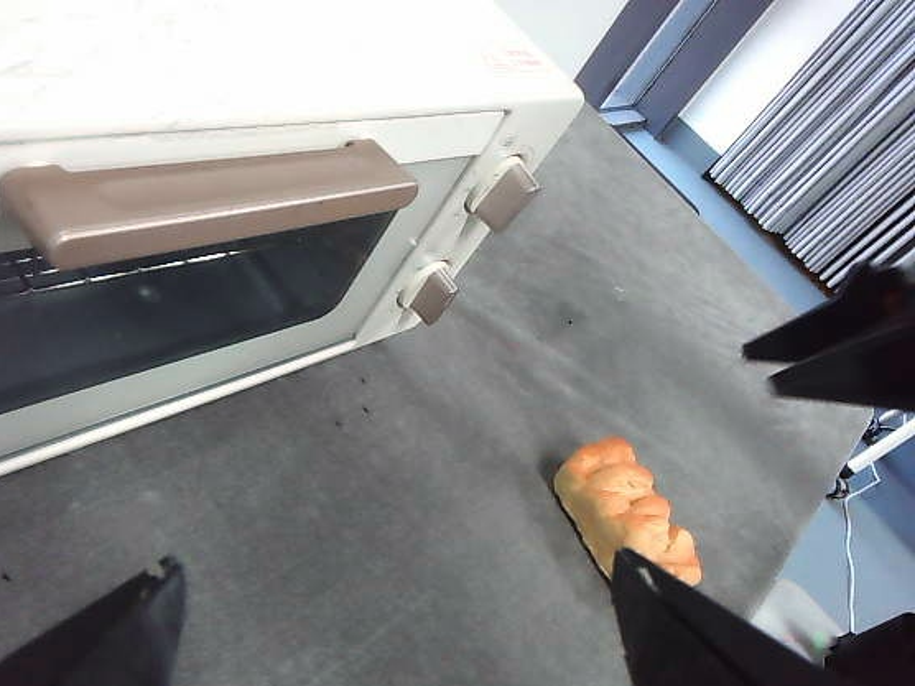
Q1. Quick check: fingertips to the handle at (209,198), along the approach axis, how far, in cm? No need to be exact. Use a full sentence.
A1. The gripper's remaining advance to be level with the handle at (209,198) is 12 cm.

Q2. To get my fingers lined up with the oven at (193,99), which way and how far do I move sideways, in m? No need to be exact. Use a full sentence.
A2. The horizontal offset in the image from the tool tip to the oven at (193,99) is 0.06 m left.

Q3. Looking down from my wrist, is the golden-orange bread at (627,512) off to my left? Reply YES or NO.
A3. NO

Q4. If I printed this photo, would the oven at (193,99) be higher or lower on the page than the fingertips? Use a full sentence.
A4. The oven at (193,99) is higher in the photo.

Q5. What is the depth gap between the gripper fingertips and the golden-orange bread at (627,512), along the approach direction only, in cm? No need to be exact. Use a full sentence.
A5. Along the tool axis, the golden-orange bread at (627,512) sits beyond the tool tip by 30 cm.

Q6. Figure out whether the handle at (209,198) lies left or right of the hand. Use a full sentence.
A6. With respect to the fingers, the handle at (209,198) is located on the left.

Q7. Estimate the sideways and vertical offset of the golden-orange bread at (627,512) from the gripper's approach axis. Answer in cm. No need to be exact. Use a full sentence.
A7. The sideways and vertical offset from the gripper's axis to the golden-orange bread at (627,512) is 14 cm right and 16 cm down.

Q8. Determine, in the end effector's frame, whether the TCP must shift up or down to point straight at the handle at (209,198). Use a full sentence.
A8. To aim directly at the handle at (209,198), the end effector must shift, in its own frame, up.

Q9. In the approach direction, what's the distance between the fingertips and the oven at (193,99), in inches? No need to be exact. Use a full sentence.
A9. In the gripper's forward direction, the gap from the tips to the oven at (193,99) measures 5 in.

